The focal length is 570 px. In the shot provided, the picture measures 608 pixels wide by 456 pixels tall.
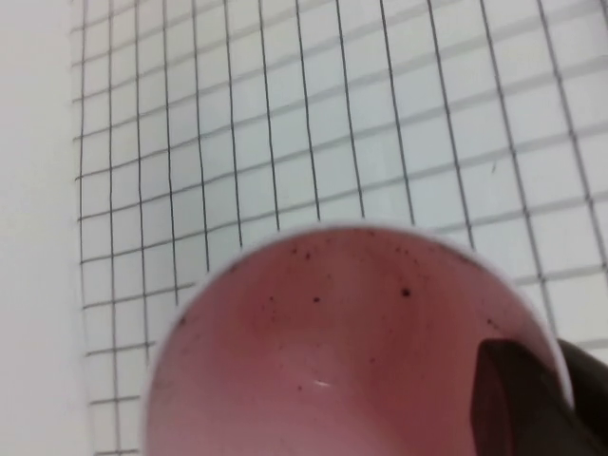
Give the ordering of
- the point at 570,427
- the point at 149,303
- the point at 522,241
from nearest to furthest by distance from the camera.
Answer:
the point at 570,427 → the point at 522,241 → the point at 149,303

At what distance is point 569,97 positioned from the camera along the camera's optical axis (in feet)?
1.405

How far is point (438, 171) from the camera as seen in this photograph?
46.8 cm

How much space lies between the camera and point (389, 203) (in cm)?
48.3

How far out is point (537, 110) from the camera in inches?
17.24

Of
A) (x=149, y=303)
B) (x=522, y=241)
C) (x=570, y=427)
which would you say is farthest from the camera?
(x=149, y=303)

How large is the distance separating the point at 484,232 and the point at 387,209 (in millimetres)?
82

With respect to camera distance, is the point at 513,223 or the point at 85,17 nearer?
the point at 513,223

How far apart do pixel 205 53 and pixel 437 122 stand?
0.903ft

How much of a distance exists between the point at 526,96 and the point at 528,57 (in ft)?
0.103

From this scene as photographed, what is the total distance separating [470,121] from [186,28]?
34.2 centimetres

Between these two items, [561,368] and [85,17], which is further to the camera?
[85,17]

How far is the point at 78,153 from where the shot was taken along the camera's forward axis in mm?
579

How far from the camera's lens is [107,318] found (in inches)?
22.99

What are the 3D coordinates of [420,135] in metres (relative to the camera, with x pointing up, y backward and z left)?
(0.088, -0.482, -0.100)

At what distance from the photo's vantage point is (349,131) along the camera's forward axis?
51.7 centimetres

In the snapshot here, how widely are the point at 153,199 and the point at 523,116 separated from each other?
0.369 metres

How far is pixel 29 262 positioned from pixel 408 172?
1.105ft

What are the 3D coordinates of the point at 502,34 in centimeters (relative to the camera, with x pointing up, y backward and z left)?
(16.4, -46.2, -16.0)

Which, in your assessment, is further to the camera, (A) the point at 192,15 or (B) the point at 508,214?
(A) the point at 192,15

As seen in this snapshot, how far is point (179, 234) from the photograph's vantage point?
0.589 metres

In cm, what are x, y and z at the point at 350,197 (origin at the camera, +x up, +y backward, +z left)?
(3.9, -50.4, -4.3)

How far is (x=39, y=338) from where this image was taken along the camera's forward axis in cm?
50.7
